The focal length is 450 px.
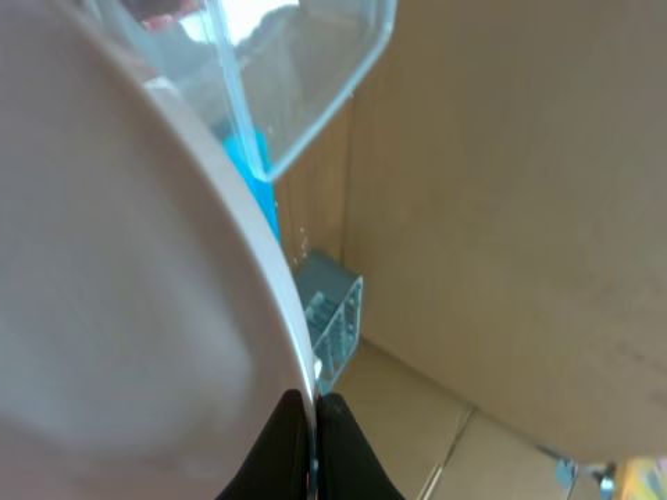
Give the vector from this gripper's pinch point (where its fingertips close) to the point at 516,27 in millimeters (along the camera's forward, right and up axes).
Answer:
(367, 189, 259)

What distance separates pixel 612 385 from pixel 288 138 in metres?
0.804

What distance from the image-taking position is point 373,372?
4.421 ft

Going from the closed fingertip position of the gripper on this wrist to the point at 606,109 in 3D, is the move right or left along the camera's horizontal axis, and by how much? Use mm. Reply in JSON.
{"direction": "right", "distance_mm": 285}

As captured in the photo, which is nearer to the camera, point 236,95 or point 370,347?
point 236,95

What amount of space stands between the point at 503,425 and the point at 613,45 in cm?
109.6

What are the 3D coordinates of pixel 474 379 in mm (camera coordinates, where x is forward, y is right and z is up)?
(1149, 353, -326)

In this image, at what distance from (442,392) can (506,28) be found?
1.070 meters

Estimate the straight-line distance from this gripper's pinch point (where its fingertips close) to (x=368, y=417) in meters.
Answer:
1.275

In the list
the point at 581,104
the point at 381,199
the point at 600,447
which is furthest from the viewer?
the point at 600,447

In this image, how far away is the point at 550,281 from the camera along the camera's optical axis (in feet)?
2.342

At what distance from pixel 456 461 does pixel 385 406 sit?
0.763 ft

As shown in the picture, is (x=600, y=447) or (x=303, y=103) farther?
(x=600, y=447)

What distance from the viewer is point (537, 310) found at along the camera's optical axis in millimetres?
788

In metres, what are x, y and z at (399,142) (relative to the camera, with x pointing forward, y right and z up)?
(0.673, 0.097, 0.159)

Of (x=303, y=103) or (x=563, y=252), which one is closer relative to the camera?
(x=303, y=103)

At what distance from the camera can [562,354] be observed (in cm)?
84.6

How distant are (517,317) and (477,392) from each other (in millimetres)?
432

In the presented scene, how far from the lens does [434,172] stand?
2.229 ft

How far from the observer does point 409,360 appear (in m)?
1.296

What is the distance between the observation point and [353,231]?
93.2cm

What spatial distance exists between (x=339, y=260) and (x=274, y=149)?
0.723m

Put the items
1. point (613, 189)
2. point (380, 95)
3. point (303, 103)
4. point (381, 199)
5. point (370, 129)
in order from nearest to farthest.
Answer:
point (303, 103)
point (613, 189)
point (380, 95)
point (370, 129)
point (381, 199)

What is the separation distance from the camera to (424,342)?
3.757 feet

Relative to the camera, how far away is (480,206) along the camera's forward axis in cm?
68.0

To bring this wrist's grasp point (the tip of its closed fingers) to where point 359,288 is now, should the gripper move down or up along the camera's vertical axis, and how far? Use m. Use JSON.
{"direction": "down", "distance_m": 0.038}

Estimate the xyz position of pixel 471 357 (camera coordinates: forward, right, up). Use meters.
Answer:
(1.065, 0.321, -0.251)
